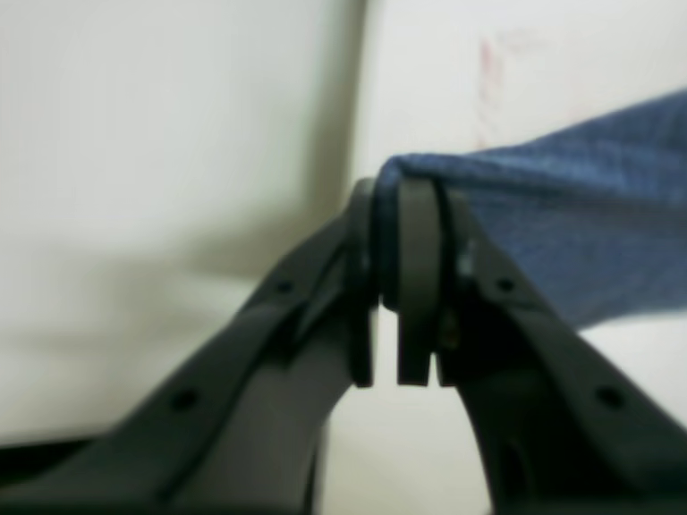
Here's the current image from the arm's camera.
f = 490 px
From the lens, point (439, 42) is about 19 inches away.
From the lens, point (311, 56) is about 23 inches away.
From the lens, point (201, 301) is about 20 inches away.
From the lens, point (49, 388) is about 18 inches away.
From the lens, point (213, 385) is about 3 inches away.
